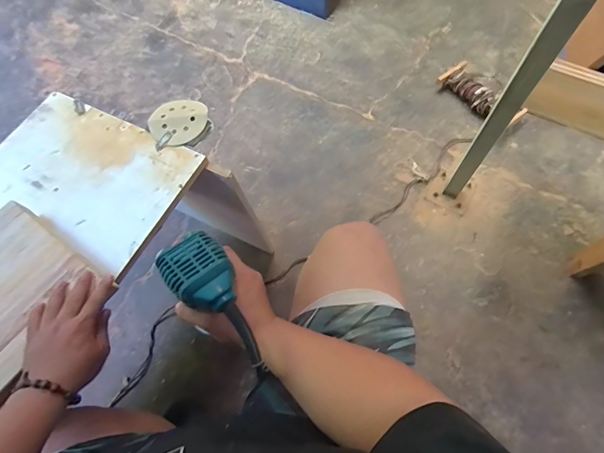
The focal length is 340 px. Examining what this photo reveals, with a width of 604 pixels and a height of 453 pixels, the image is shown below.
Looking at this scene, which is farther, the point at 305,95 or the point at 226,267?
the point at 305,95

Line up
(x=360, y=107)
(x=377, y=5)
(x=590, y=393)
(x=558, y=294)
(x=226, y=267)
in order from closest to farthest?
(x=226, y=267) → (x=590, y=393) → (x=558, y=294) → (x=360, y=107) → (x=377, y=5)

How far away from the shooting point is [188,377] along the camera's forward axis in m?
1.05

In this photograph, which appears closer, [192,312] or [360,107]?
[192,312]

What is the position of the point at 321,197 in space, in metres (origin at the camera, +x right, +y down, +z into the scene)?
(0.077, -0.104, 1.228)

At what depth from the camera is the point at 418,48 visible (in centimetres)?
145.1

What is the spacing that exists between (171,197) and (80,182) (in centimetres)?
19.5

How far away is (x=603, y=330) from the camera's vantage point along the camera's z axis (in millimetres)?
941

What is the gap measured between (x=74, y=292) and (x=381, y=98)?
47.77 inches

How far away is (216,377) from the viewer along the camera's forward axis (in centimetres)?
102.5

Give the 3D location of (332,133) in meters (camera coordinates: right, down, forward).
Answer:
(0.128, -0.368, 1.344)

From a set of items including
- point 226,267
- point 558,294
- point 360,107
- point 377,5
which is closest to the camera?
point 226,267

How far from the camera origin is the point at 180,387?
3.414ft

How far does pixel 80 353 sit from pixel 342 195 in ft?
2.93

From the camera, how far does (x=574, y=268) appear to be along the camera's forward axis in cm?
102.0

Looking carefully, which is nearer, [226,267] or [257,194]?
[226,267]

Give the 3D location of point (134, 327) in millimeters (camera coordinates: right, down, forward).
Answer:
(-517, 318, 1134)

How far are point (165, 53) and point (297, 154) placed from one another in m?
0.84

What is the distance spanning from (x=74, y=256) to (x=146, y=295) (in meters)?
0.62

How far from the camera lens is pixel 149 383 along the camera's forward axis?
1062 millimetres

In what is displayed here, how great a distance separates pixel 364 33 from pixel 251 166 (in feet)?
2.64

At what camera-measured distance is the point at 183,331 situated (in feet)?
3.63

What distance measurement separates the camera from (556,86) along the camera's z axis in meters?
1.16
